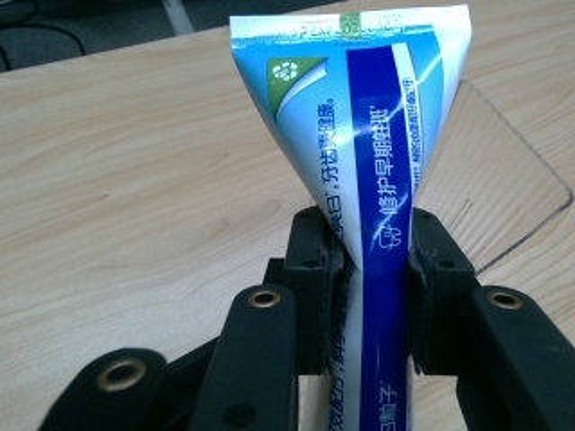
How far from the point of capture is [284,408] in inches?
1.90

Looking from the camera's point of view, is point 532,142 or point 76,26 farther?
point 76,26

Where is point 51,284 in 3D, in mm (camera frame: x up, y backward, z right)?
(-46, -271, -155)

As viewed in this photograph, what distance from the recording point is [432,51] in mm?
84

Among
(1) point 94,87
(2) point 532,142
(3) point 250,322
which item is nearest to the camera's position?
(3) point 250,322

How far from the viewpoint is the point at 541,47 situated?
0.427m

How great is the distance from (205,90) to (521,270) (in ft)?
1.029

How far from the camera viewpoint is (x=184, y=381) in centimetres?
6.6

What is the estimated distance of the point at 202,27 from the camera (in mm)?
1484

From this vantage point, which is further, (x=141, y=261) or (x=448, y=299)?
(x=141, y=261)

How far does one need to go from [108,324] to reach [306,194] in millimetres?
164

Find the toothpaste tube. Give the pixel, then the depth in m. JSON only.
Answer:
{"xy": [365, 153], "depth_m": 0.083}

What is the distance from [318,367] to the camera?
79 mm

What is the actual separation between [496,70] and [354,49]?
0.400 metres

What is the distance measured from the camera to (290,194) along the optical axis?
31.2cm

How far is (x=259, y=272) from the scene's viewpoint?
27.7 cm

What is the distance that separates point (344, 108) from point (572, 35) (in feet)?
1.736

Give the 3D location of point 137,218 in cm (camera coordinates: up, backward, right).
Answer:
(-0.2, -29.9, -11.0)
